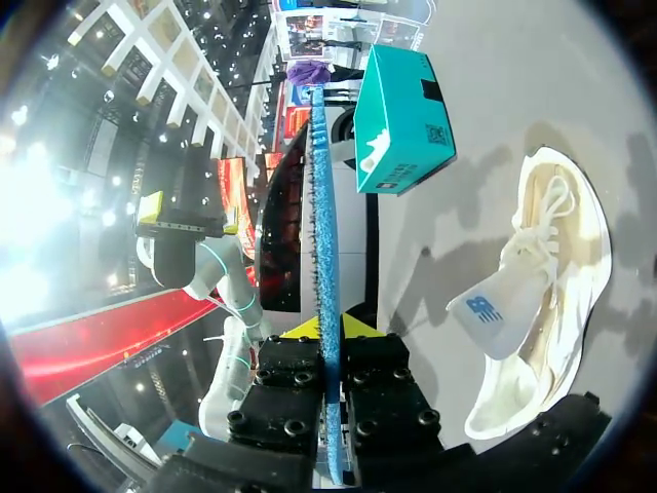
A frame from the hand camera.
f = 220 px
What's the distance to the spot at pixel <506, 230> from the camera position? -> Looks like 0.23 m.
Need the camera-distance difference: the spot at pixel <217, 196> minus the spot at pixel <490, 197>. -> Depth difference is 5.97 m.
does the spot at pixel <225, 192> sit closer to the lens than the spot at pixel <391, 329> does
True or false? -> False.
